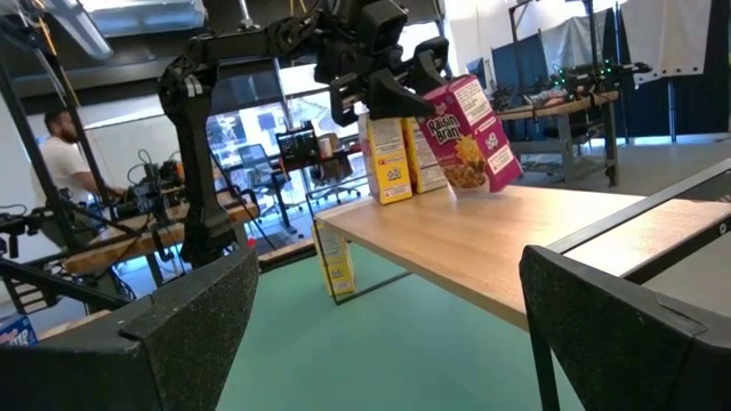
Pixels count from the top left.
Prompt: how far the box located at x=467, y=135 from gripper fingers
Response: 30.8 centimetres, roughly.

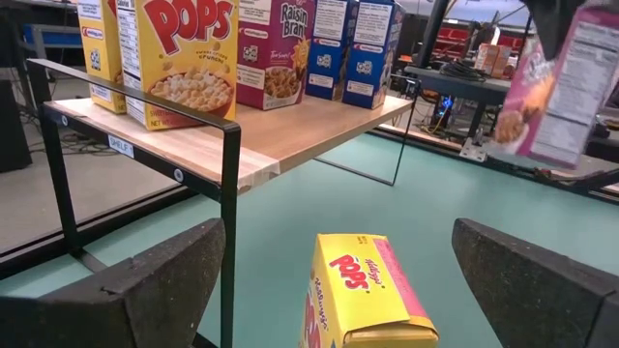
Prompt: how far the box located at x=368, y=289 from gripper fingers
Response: 4.9 centimetres, roughly.

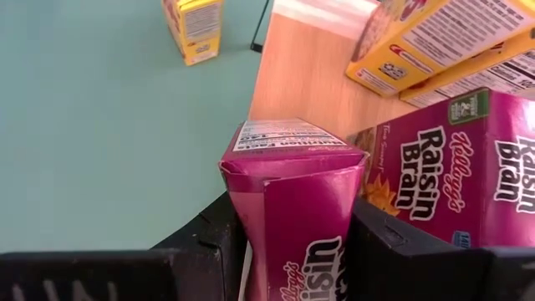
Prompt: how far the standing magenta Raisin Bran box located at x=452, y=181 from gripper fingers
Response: 6.9 centimetres, roughly.

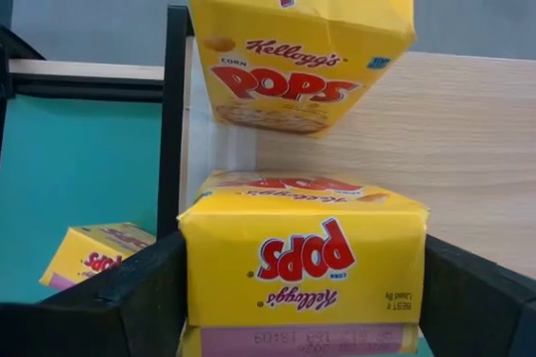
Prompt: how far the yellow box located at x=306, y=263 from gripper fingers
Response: 2.7 centimetres, roughly.

